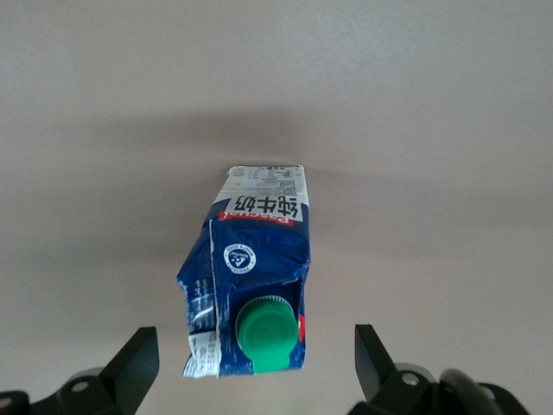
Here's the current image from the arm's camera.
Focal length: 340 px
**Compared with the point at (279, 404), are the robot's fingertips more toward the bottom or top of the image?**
Top

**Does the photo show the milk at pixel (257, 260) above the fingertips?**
Yes

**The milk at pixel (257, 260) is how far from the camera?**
175 mm

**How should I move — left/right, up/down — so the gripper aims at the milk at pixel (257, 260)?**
Right 0 mm and up 31 mm

